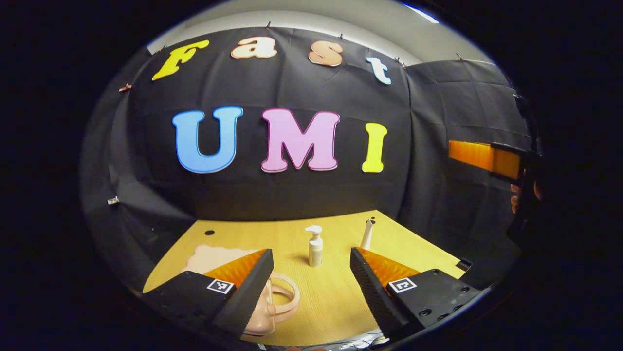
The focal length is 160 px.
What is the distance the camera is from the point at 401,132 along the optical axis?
84.5cm

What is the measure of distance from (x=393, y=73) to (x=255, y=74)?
35.57 inches

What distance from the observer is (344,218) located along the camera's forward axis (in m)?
0.852

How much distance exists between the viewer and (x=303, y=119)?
659mm

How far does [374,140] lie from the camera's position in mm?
803

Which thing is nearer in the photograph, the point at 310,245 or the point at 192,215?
the point at 310,245

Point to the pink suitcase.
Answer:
[219,258]

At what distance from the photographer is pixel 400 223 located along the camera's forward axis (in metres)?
1.006

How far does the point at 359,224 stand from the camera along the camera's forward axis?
0.787 meters

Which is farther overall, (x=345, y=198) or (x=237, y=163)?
(x=345, y=198)

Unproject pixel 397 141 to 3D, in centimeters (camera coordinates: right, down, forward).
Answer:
(50.7, -26.2, 85.0)

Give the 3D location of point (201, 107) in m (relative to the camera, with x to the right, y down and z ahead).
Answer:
(-0.507, -0.365, 0.495)

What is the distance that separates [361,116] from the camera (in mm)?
744

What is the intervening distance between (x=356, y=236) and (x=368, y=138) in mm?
565

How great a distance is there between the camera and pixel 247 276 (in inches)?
3.19

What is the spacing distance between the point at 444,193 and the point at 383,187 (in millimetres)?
435

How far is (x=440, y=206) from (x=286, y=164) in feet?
3.215

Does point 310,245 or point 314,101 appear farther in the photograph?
point 314,101
